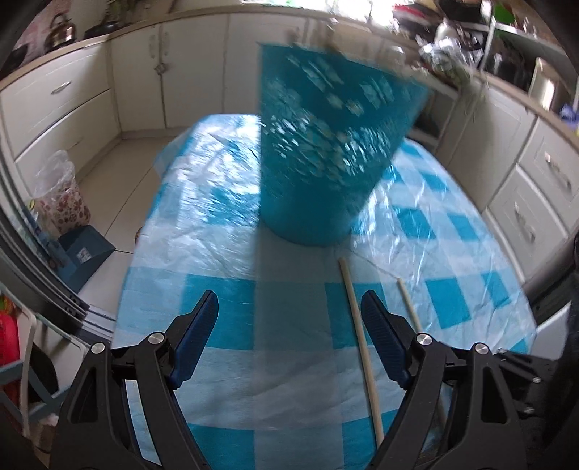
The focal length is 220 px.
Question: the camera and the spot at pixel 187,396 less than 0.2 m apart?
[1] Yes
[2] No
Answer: [1]

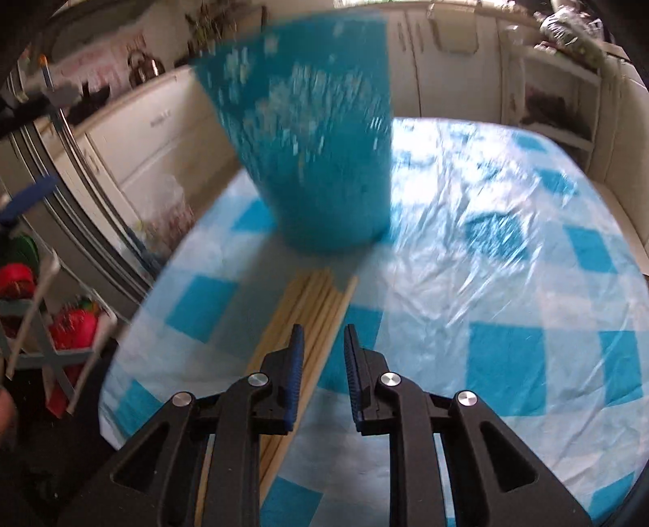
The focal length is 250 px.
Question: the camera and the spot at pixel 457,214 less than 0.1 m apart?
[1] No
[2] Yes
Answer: [1]

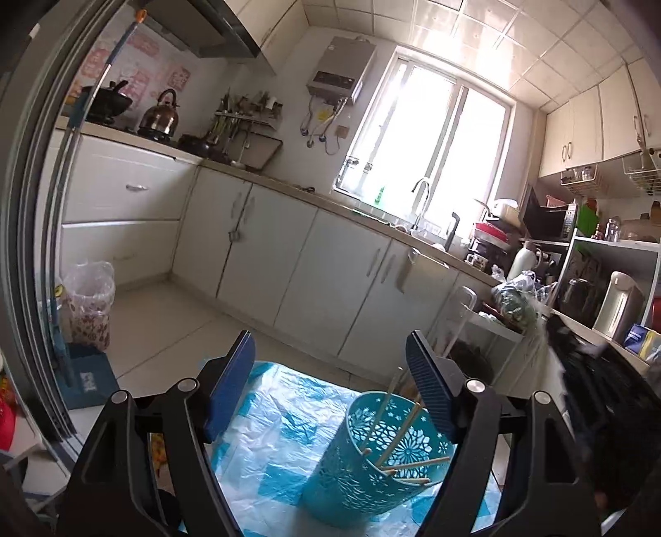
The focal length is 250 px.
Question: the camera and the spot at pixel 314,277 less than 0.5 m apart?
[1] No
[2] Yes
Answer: [1]

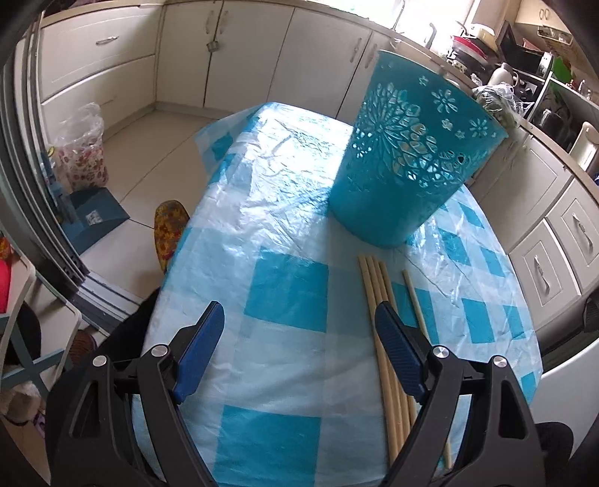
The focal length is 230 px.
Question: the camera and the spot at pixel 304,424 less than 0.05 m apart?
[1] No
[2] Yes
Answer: [1]

